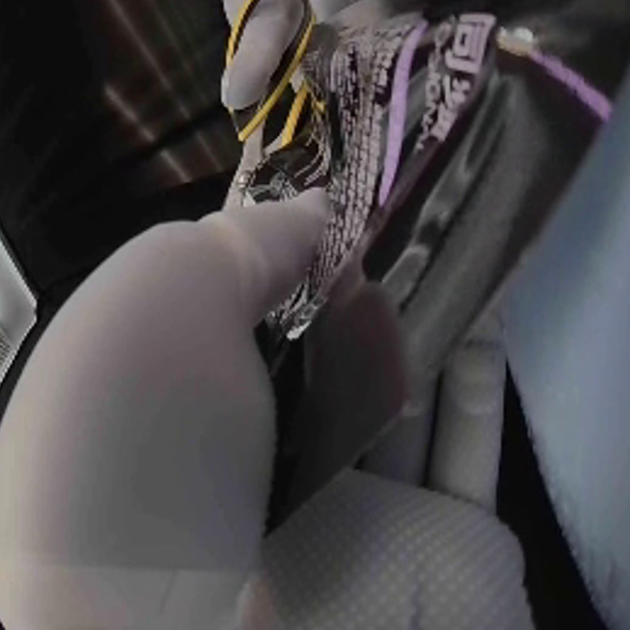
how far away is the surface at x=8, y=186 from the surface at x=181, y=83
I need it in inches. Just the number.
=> 30.1
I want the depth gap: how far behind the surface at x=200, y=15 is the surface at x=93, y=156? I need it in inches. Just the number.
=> 5.8
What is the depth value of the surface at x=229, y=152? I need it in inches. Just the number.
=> 40.0
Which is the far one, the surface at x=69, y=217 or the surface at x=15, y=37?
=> surface at x=69, y=217
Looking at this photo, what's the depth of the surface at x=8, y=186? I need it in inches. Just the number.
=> 33.2
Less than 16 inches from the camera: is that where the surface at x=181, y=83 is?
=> nope
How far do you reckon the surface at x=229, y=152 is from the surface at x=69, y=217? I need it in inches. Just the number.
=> 26.2
